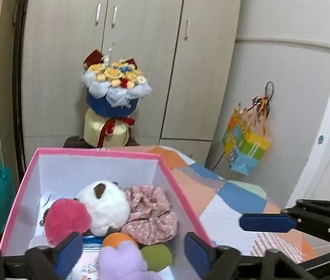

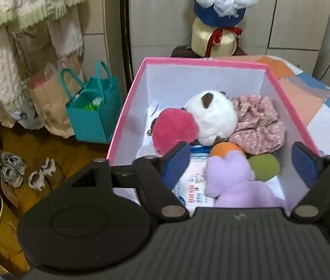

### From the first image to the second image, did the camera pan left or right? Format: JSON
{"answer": "left"}

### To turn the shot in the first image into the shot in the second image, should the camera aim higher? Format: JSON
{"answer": "no"}

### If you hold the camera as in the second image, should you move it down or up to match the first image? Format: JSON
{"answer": "up"}

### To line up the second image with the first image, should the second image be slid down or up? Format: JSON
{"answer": "down"}

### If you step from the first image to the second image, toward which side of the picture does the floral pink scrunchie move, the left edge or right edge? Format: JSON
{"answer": "right edge"}

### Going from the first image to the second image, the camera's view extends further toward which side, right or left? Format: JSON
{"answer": "left"}

